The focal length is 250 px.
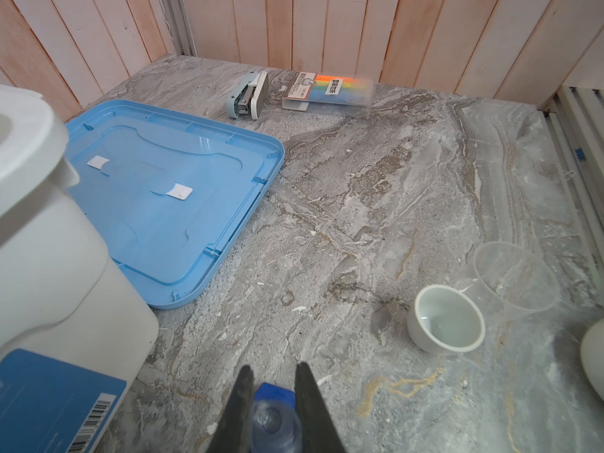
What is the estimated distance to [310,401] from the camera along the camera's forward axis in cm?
7.3

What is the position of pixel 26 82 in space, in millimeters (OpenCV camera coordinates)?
(-405, -199, 333)

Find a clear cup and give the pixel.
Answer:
(516, 273)

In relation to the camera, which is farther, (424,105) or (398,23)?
(398,23)

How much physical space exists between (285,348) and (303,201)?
155mm

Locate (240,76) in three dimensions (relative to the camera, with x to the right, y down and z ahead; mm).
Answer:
(-122, -271, 487)

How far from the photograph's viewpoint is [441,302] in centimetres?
20.9

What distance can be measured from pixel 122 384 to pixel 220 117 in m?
0.360

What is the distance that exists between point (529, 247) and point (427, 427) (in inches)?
7.80

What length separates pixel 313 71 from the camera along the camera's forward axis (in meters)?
0.563

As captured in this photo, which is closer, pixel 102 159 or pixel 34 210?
pixel 34 210

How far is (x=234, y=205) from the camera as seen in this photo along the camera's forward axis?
28.3 cm

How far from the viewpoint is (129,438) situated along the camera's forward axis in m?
0.160

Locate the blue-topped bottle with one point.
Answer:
(273, 416)

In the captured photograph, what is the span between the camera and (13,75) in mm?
318

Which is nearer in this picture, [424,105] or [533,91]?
[424,105]

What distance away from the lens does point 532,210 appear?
0.305 metres

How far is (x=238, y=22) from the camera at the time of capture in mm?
536

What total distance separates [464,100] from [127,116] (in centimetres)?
54.1

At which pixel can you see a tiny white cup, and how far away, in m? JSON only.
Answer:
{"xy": [446, 319], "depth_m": 0.212}

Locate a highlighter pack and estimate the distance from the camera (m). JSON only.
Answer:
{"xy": [330, 92], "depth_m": 0.414}
